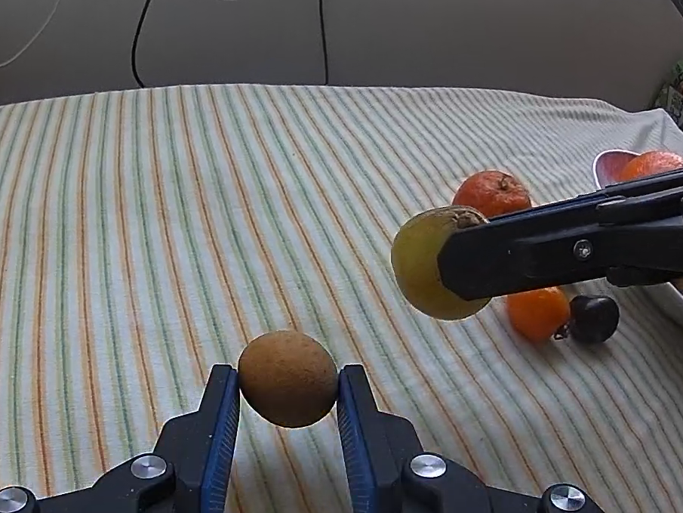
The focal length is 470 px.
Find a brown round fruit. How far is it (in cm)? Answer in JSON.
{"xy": [287, 372], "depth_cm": 11.4}
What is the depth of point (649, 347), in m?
0.17
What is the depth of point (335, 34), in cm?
49.2
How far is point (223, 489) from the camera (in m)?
0.08
